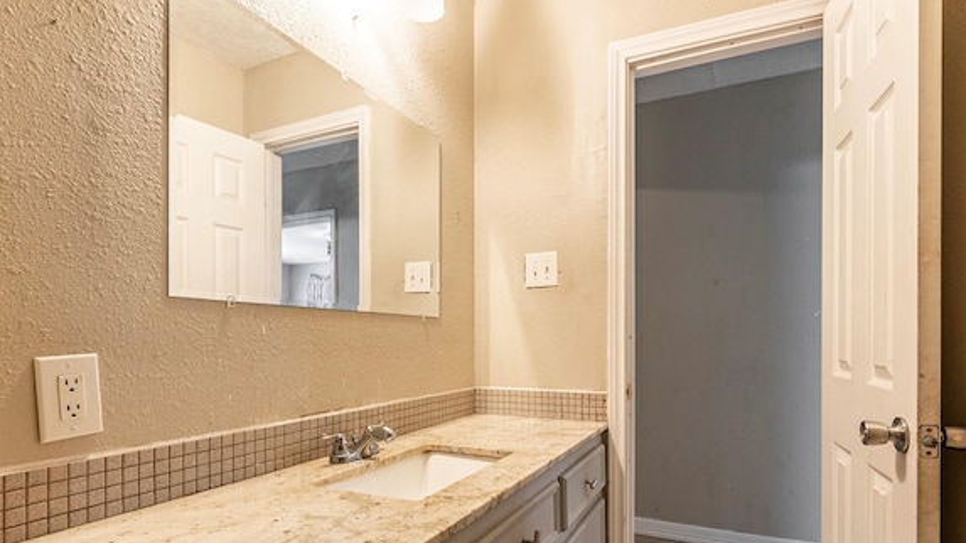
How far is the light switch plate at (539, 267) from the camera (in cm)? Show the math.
Endpoints: (542, 251), (542, 288)
Physical size: about 13.4 cm
Size in pixels = 288 - 251 = 37 px
Focal length: about 520 px
Depth = focal length * physical size / size in pixels = 520 * 13.4 / 37 = 188.3 cm
